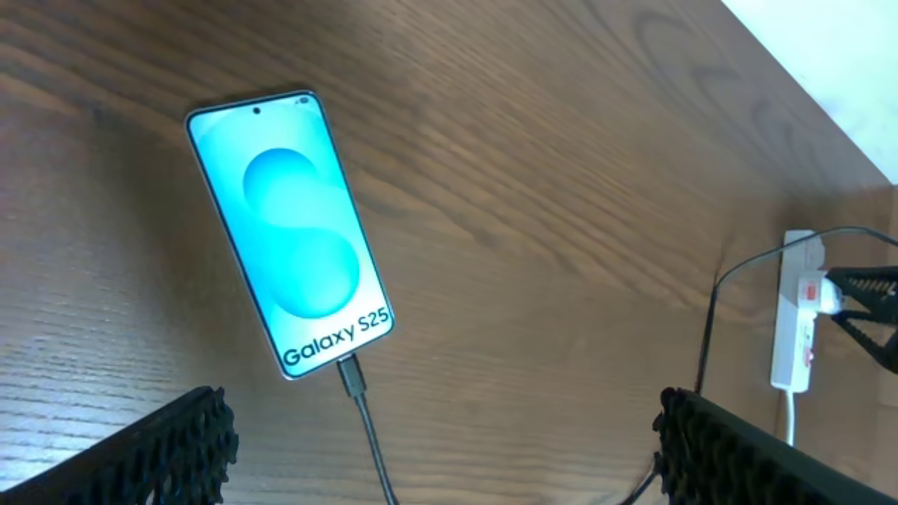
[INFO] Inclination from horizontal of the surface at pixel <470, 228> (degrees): 0
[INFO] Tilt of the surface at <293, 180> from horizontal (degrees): 2
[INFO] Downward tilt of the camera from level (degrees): 57
